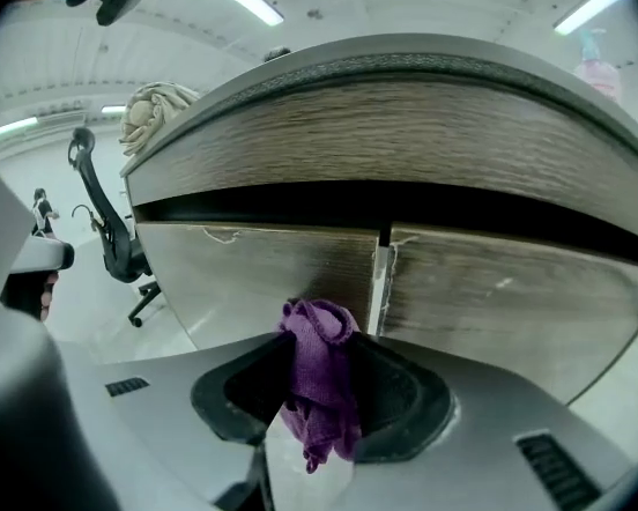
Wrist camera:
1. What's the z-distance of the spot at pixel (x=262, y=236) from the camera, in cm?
11.3 centimetres
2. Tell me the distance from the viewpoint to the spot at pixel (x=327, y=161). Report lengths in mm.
73 millimetres
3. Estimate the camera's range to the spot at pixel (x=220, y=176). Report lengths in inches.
3.9 inches
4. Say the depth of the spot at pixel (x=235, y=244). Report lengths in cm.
12.6 centimetres
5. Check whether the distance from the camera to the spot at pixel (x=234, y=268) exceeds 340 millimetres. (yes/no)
No
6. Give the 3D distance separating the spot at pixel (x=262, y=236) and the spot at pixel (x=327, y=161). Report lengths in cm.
6.5 centimetres
